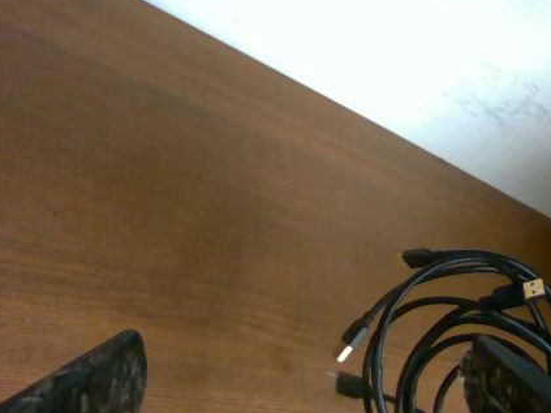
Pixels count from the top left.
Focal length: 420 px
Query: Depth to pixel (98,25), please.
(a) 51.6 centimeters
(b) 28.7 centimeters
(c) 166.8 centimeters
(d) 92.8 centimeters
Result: (a)
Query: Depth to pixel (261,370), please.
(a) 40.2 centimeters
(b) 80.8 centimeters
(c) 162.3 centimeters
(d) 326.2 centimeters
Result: (a)
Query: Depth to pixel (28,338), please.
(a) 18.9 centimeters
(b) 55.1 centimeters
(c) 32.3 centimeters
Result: (c)
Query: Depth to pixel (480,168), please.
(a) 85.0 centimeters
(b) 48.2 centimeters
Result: (a)
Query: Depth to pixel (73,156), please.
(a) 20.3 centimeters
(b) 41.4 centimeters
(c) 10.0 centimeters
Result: (b)
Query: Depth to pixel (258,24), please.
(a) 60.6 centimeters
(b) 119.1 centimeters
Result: (a)
